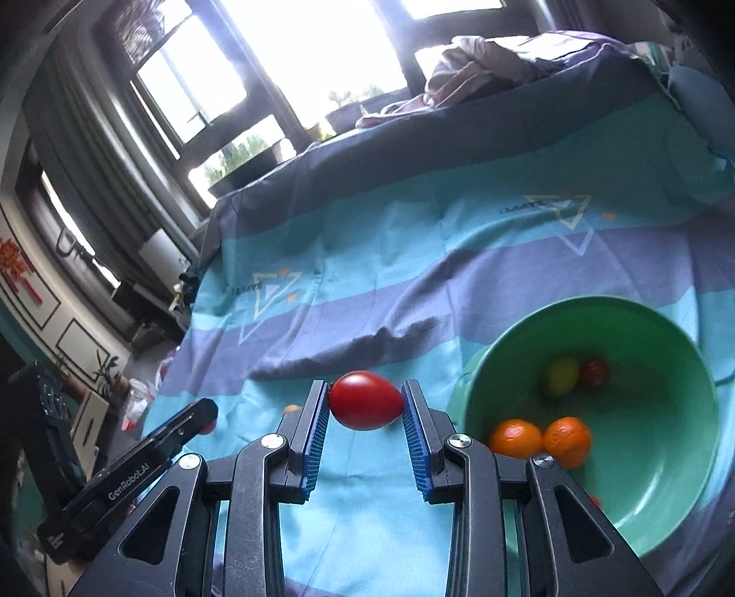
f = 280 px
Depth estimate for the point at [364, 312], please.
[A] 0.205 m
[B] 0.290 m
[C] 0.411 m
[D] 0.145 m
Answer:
[C] 0.411 m
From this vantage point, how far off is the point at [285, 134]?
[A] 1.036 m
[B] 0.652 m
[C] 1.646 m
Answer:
[A] 1.036 m
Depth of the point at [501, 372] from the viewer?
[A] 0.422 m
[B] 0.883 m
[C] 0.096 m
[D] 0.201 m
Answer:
[D] 0.201 m
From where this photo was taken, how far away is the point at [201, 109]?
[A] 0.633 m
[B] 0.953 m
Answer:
[B] 0.953 m
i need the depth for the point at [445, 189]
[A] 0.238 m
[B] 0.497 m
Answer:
[B] 0.497 m
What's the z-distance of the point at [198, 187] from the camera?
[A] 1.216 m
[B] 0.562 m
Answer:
[A] 1.216 m
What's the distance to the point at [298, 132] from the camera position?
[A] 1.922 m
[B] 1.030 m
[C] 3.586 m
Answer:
[B] 1.030 m
